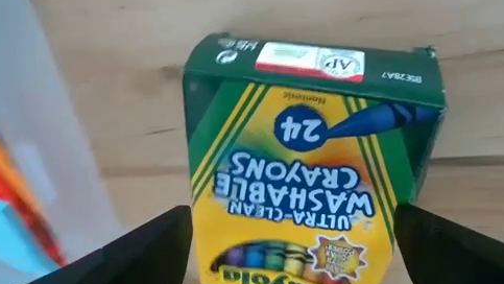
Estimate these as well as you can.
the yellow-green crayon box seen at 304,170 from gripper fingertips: 0.018 meters
